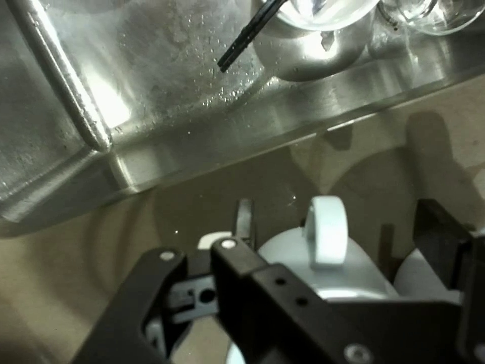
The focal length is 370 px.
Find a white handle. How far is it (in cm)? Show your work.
Location: (326, 220)
Edge pixels: (325, 196), (325, 265)
Apparent span = 265 − 196 = 69 px
True span ≈ 3.0 cm
Distance = focal length × true span ÷ apparent span = 370 × 3.0 ÷ 69 = 16.1 cm
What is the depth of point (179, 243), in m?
0.218
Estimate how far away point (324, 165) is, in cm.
20.5
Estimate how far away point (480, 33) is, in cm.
30.7
